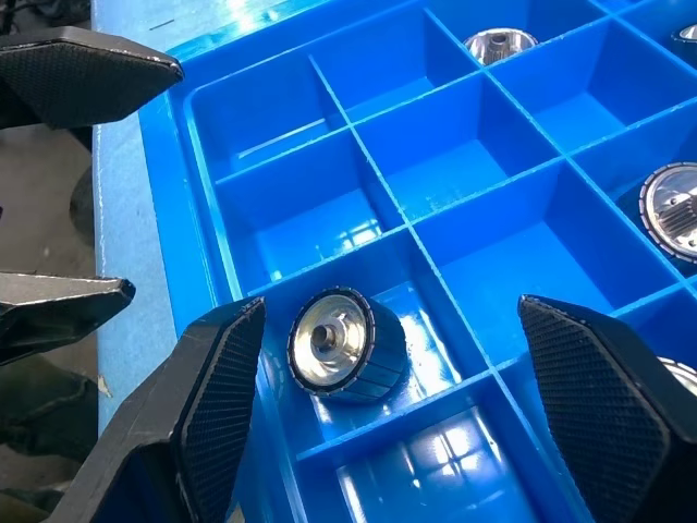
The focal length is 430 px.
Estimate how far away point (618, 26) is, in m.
0.17
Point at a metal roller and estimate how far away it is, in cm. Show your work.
Pixel: (346, 343)
Edges: (289, 334), (405, 355)
Size in the image = √((405 - 289)² + (355 - 334)²) = 118 px
Physical size ≈ 3.8 cm
Distance = focal length × physical size / size in the image = 430 × 3.8 / 118 = 13.8 cm
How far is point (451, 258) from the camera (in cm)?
16.2
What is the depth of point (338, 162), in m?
0.17
